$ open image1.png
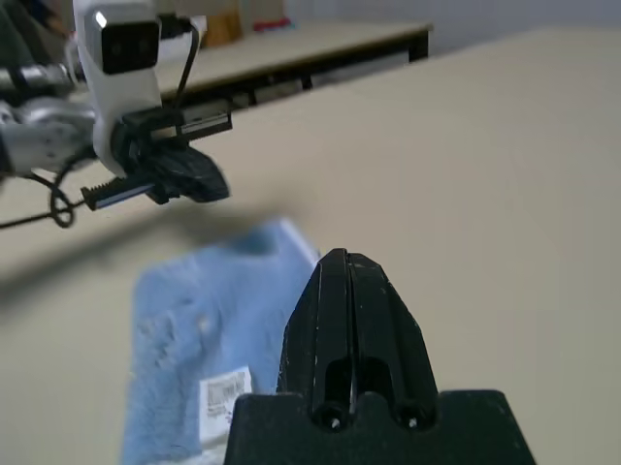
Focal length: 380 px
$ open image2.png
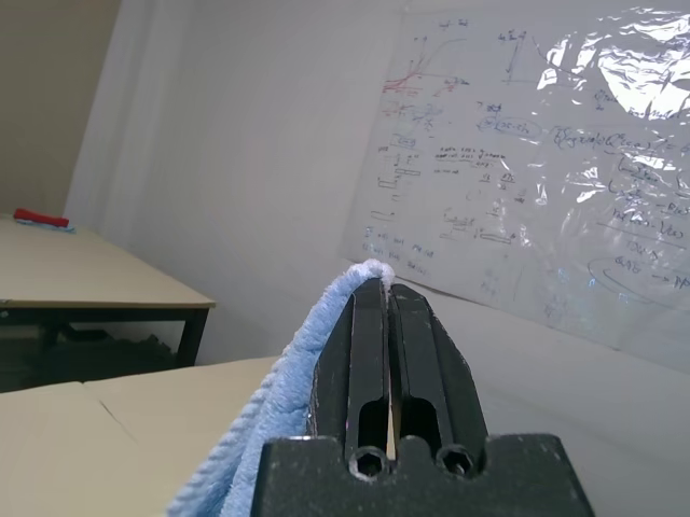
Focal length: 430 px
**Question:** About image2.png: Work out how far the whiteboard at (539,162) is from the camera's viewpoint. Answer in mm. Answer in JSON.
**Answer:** {"answer_mm": 1247}

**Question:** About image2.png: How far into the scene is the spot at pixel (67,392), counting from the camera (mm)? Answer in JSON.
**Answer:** {"answer_mm": 679}

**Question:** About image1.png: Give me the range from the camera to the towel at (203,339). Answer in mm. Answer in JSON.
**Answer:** {"answer_mm": 216}

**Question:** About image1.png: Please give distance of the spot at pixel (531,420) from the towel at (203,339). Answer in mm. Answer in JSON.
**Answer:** {"answer_mm": 163}

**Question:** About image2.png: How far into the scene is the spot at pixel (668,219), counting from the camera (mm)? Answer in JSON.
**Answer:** {"answer_mm": 1082}

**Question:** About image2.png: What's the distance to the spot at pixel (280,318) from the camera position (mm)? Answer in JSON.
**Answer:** {"answer_mm": 1679}

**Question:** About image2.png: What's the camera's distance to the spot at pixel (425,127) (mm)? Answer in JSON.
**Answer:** {"answer_mm": 1441}

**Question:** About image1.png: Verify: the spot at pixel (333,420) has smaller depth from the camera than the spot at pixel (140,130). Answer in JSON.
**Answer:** {"answer": true}

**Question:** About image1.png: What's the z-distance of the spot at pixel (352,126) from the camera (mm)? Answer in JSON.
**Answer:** {"answer_mm": 490}

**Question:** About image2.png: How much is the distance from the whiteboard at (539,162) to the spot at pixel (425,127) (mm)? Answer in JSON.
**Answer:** {"answer_mm": 392}

